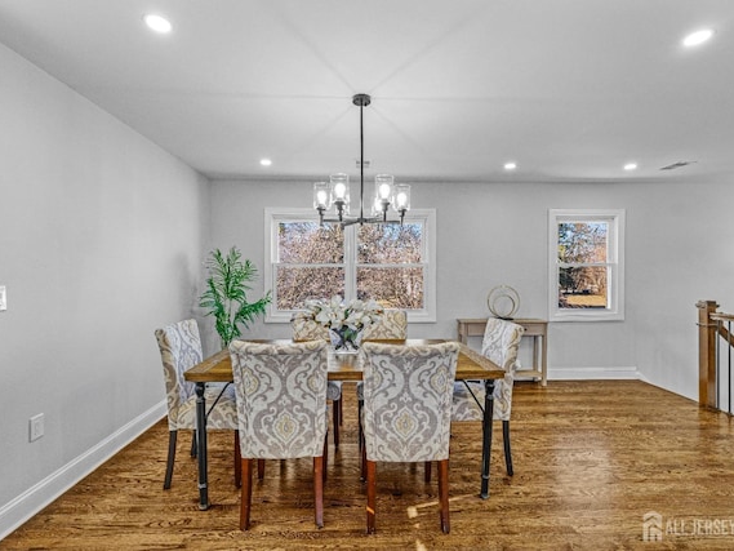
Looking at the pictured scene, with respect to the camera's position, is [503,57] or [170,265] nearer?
[503,57]

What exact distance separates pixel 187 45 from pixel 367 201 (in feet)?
10.9

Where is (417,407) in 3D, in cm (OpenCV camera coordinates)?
(25, 66, 227)

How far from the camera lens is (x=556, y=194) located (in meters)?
5.67

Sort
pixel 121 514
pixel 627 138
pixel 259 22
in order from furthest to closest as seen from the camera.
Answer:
1. pixel 627 138
2. pixel 121 514
3. pixel 259 22

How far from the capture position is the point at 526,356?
559 centimetres

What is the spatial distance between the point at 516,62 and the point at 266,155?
2.59 meters

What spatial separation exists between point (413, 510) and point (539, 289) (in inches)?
151

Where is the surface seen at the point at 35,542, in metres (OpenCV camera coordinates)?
(-1.60, 1.29, 2.18)

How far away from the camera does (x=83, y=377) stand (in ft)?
9.53

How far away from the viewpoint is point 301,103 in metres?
3.03

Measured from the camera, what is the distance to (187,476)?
9.43ft

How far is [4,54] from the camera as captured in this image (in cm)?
228

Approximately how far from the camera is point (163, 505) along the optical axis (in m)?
2.53

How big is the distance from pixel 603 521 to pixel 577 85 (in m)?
2.48

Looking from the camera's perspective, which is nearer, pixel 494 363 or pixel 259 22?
pixel 259 22

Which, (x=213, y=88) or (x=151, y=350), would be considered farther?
(x=151, y=350)

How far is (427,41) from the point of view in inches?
87.6

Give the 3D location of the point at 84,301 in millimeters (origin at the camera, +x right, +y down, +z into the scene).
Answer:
(-1819, 166, 2917)

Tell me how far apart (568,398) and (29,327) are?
15.3 feet

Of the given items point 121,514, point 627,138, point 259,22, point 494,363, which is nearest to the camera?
point 259,22

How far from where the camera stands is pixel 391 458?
2.32 meters

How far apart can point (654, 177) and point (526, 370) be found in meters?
2.72
